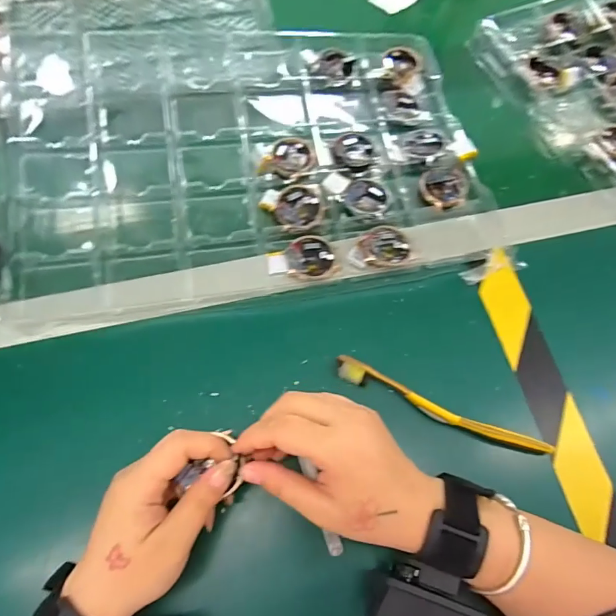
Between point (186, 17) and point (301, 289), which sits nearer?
point (301, 289)

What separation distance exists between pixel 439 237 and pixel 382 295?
78 mm

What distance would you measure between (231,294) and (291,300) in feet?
0.172

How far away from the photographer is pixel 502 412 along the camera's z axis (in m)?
0.336

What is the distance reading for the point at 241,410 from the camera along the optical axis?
331 millimetres

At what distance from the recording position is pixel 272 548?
0.305 metres

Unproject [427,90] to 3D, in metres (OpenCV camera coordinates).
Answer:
(0.131, -0.230, 0.491)

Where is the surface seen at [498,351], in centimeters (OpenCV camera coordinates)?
(16.5, 4.1, 35.9)

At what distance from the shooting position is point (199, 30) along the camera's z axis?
1.714 feet

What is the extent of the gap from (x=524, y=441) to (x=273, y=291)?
239mm

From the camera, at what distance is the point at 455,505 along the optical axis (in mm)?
241

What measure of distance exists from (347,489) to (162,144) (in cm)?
37.3

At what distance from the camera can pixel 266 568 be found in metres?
0.299

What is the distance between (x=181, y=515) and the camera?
23.2cm

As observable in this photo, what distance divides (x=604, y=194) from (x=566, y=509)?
1.064 feet

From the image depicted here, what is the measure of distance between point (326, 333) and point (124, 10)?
0.462 m

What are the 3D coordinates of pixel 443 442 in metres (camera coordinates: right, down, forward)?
(0.111, 0.112, 0.327)

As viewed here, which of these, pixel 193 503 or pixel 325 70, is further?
pixel 325 70

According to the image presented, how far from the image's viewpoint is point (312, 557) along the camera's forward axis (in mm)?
298

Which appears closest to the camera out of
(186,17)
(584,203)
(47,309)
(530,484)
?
(530,484)

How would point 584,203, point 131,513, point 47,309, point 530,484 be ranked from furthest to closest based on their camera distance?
point 584,203 > point 47,309 > point 530,484 > point 131,513

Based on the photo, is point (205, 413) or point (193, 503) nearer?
point (193, 503)

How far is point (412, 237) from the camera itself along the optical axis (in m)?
0.398
